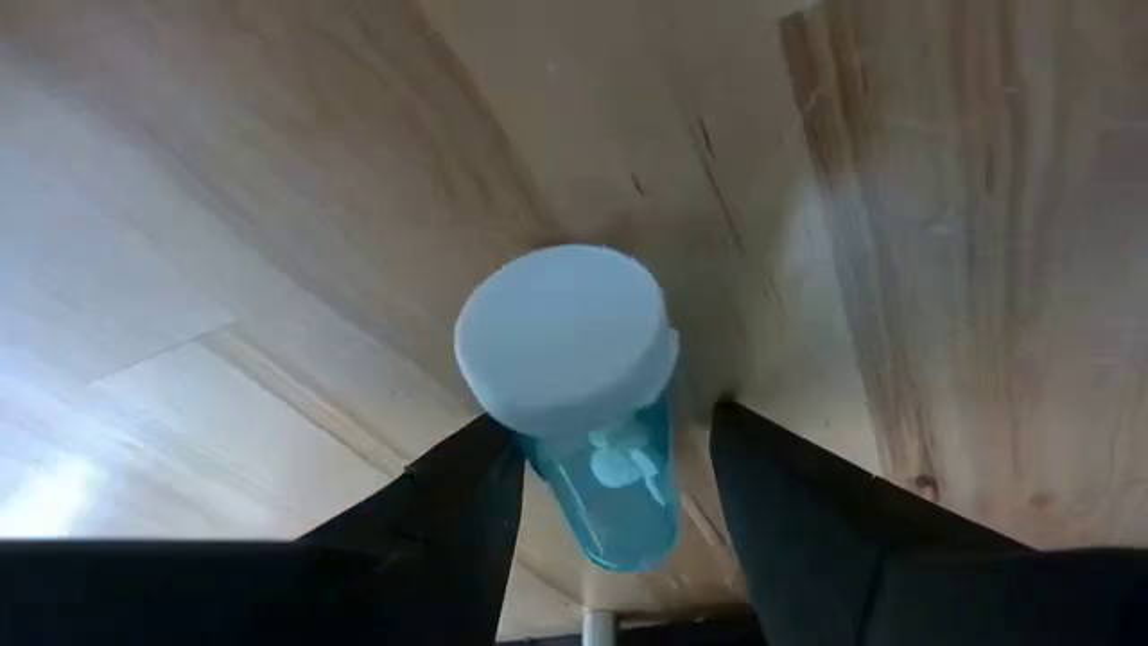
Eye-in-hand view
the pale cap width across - 29 mm
